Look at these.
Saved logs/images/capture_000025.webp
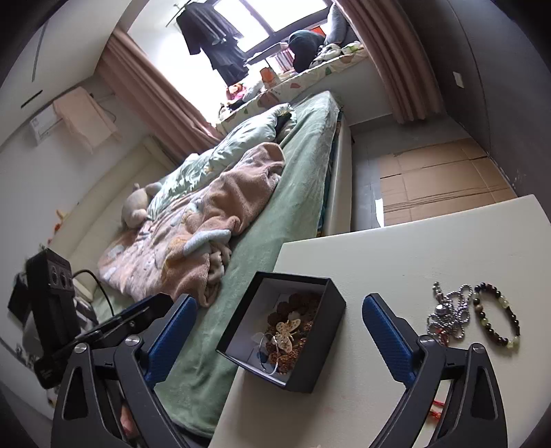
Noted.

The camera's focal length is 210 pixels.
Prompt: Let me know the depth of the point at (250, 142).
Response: Roughly 763 millimeters.

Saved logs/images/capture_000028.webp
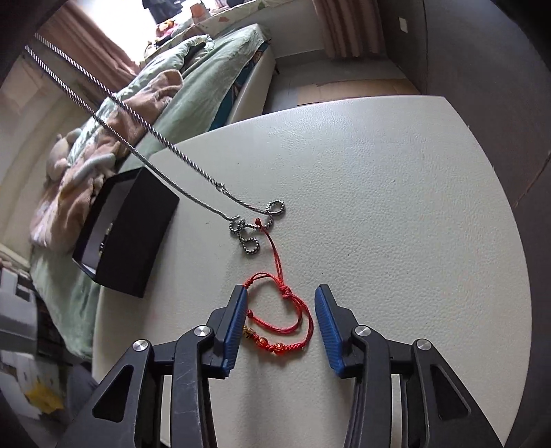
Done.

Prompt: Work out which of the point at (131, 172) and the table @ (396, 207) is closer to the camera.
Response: The table @ (396, 207), I think.

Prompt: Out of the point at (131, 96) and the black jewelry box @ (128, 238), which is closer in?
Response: Closer: the black jewelry box @ (128, 238)

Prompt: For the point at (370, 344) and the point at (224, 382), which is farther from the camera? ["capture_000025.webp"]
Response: The point at (224, 382) is deeper.

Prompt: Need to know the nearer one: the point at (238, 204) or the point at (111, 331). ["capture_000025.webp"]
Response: The closer one is the point at (111, 331).

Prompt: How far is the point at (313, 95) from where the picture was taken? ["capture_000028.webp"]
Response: I'd say 954 millimeters.

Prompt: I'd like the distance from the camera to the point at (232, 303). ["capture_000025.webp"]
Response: Roughly 336 millimeters from the viewpoint.

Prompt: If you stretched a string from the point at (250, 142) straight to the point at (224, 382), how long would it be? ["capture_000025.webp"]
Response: Best guess: 773 millimeters.

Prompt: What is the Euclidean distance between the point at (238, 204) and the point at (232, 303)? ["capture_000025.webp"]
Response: approx 248 millimeters

